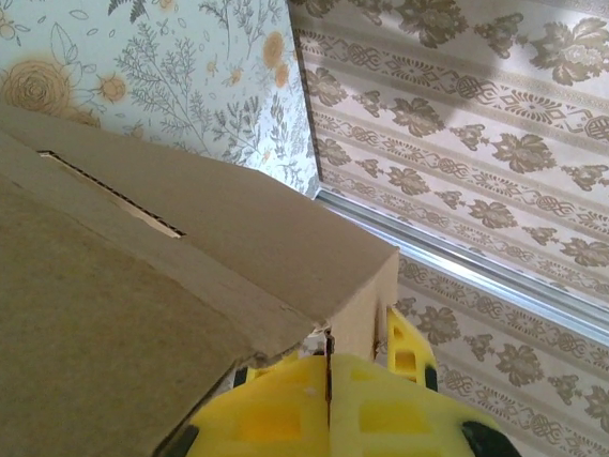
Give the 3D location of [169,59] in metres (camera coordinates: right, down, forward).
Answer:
(-0.113, -0.142, 0.351)

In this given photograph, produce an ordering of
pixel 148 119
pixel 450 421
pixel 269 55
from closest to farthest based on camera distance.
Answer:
pixel 450 421
pixel 148 119
pixel 269 55

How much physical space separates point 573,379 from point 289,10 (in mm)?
665

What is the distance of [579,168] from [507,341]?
1.083ft

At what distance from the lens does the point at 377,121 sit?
568 millimetres

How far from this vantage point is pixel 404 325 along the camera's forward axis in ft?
0.710

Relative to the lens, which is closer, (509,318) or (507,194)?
(507,194)

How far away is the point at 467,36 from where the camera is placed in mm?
395

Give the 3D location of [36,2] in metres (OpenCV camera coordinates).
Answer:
(-0.158, -0.134, 0.250)

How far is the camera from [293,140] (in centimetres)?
60.5

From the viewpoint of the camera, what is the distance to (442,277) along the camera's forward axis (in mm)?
731

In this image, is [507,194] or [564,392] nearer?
[507,194]

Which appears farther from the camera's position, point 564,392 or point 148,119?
point 564,392

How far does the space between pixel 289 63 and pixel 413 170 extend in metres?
0.239

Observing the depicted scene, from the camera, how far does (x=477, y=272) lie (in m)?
0.697

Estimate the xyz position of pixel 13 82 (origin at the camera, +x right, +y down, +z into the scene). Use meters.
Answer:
(-0.176, -0.088, 0.257)

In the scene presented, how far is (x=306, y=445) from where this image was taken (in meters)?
0.061

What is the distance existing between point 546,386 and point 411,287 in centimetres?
25.3

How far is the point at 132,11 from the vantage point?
303 millimetres

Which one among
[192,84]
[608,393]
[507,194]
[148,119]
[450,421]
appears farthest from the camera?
[608,393]

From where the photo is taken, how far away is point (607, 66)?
0.347 m

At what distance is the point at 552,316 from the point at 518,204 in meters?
0.242

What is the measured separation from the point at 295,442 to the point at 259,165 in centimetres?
50.7
